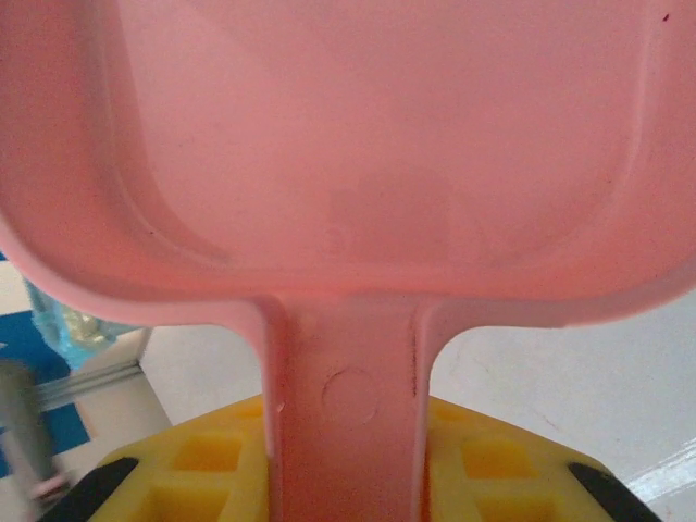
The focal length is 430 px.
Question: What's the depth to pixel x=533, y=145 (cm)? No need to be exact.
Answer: Roughly 10 cm.

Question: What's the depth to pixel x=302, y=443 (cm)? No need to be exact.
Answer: Roughly 7 cm.

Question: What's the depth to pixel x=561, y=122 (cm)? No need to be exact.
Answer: Roughly 9 cm.

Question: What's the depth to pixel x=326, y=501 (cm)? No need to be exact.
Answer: Roughly 7 cm.

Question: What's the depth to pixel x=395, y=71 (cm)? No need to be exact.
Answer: Roughly 10 cm.

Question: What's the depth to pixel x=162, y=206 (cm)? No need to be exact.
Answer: Roughly 10 cm.

